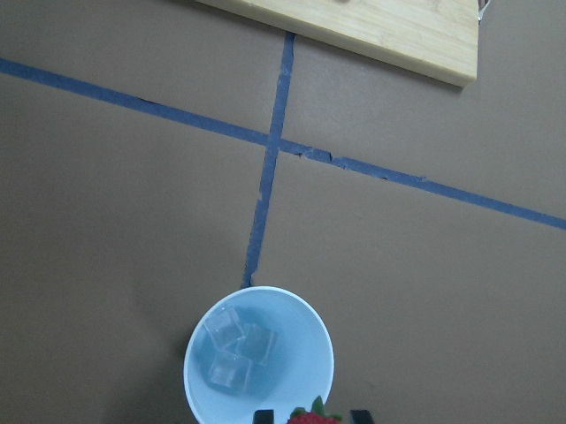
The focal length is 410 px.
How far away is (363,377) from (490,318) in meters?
0.129

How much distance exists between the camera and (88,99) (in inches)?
11.15

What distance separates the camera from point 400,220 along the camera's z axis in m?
0.340

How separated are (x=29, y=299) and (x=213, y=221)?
0.407 ft

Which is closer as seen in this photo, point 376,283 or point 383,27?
point 376,283

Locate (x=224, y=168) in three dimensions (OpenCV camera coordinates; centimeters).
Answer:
(-4.4, -3.4, 30.3)

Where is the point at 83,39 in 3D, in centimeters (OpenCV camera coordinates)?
(-14.1, -12.3, 28.9)

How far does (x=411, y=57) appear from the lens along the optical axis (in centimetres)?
35.3

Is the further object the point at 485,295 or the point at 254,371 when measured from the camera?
the point at 485,295

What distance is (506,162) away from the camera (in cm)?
38.4

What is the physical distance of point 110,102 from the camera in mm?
287

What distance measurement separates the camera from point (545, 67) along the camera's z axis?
422 millimetres

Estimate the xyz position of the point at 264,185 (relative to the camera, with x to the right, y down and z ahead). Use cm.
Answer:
(-1.4, -2.2, 31.0)

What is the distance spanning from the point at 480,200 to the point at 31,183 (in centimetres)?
35.4

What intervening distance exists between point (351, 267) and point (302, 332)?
0.092 m

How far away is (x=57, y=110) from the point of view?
276 mm

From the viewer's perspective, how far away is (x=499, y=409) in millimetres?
337

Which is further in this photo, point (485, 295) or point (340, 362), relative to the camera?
point (485, 295)

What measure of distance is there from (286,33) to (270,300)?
222mm

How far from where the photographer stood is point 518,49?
1.363 ft

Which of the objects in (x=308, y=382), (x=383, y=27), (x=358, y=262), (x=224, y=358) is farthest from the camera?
(x=383, y=27)

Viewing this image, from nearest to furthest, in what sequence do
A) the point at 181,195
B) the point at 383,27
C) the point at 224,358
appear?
the point at 224,358 → the point at 181,195 → the point at 383,27

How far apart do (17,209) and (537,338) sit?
420 millimetres
